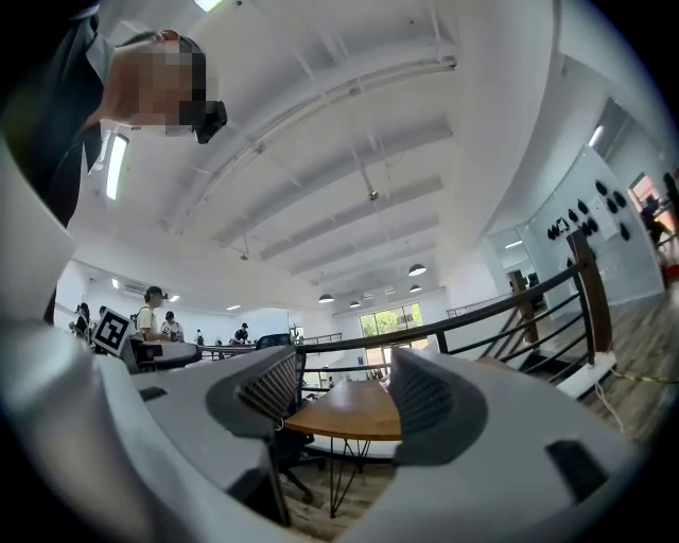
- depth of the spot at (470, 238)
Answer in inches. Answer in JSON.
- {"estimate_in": 113.5}
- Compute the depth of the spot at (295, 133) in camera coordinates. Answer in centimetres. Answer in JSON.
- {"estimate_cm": 188.4}
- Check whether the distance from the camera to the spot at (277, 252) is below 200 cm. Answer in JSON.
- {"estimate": false}
